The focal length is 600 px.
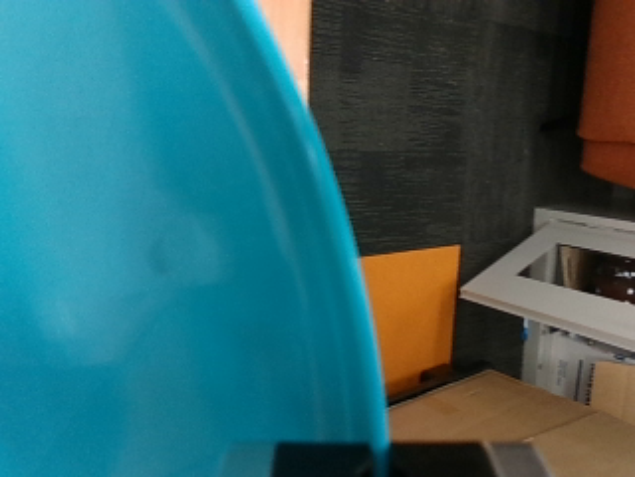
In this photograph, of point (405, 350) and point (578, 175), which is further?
point (578, 175)

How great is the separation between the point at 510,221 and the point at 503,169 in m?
0.167

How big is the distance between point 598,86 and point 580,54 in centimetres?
32.9

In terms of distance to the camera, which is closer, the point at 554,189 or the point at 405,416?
the point at 405,416

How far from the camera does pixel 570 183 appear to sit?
1967 mm

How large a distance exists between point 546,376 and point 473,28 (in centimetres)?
111.3

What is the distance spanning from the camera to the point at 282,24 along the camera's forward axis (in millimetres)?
444

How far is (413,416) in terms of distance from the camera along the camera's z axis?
143.8 cm

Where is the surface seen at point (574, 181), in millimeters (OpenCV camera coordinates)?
(797, -180, 1975)

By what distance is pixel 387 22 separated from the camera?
139.9 centimetres

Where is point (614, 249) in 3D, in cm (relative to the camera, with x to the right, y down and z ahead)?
(78.8, 3.3, 168.3)

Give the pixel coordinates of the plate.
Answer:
(159, 239)

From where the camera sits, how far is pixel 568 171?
1.945m

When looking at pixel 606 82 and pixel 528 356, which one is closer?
pixel 606 82

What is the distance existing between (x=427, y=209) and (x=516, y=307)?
1.087 feet

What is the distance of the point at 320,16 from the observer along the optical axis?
4.238ft

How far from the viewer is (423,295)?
1.637 metres

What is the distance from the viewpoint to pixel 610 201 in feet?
6.970
